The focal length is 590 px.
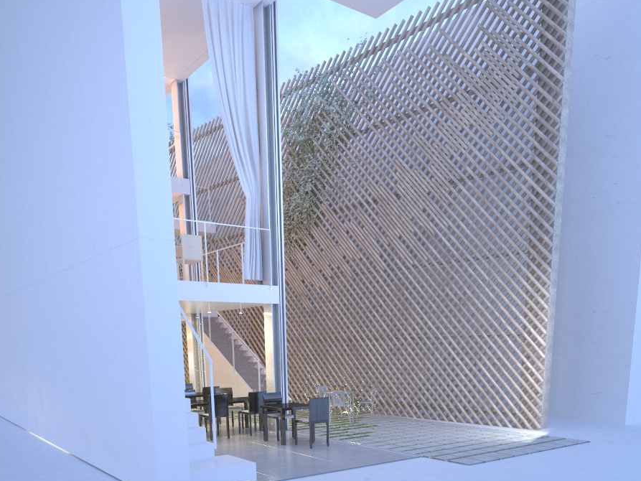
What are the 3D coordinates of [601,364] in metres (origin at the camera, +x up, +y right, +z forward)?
(-1.22, 2.95, 6.15)

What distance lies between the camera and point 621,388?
19.4ft

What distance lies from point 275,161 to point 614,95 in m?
3.36

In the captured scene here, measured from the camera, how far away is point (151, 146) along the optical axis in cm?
336

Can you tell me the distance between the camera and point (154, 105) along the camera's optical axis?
11.2ft

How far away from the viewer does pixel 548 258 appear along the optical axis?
5818mm

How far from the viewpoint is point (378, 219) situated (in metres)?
7.39

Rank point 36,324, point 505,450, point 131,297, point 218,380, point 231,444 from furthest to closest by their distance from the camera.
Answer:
point 218,380 → point 36,324 → point 231,444 → point 505,450 → point 131,297

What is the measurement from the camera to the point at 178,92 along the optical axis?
25.6 ft

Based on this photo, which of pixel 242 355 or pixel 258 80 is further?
pixel 242 355

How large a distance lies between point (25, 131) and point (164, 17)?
188cm

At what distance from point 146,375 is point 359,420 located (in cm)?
372

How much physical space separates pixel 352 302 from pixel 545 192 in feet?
8.47

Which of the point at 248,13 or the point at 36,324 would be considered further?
the point at 248,13

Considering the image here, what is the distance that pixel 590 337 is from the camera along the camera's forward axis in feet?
20.7

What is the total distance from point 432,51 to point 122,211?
4.65m

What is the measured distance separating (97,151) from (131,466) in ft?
5.84

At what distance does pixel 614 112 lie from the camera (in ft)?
21.7

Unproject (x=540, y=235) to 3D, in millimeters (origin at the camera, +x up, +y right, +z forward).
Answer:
(30, 2030, 5853)

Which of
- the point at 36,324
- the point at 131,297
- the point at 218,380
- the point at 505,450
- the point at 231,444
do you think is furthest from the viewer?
the point at 218,380

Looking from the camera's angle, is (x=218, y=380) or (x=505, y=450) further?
(x=218, y=380)

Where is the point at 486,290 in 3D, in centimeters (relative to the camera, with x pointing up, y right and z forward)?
(-48, 166, 617)

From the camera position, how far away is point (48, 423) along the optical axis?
202 inches
